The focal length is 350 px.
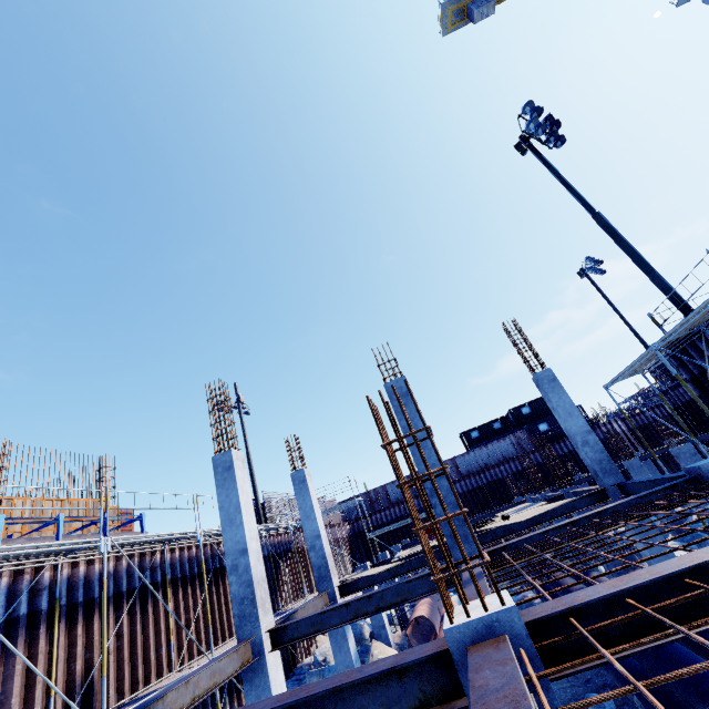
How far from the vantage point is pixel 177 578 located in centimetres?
1348

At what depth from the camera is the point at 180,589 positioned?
526 inches

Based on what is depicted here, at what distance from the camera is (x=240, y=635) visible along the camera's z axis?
7676mm

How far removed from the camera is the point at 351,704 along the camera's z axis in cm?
299

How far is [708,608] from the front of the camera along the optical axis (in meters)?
2.66

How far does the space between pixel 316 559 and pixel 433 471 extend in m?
11.2

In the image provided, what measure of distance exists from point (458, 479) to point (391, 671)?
34.7 m

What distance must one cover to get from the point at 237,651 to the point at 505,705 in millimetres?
7470

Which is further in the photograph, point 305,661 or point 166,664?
point 305,661

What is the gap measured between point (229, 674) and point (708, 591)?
777 centimetres

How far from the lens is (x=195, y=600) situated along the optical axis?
1391cm

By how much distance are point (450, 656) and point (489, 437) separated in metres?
43.0

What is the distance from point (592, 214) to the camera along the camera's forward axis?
47.2 ft

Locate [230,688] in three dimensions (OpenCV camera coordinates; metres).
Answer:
(-4.80, 12.98, 13.77)

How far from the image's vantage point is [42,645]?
8812 mm

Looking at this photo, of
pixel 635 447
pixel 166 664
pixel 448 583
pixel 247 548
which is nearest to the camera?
pixel 448 583

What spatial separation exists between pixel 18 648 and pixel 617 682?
43.4 ft

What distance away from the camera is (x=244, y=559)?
27.1 feet

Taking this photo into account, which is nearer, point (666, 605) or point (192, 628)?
point (666, 605)

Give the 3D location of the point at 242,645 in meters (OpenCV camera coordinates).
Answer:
(-2.26, 5.83, 7.11)

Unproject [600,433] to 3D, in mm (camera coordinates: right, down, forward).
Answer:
(23054, 7408, 33156)

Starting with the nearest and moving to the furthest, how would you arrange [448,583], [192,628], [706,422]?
[448,583], [192,628], [706,422]

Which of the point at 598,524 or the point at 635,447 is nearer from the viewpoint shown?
the point at 598,524
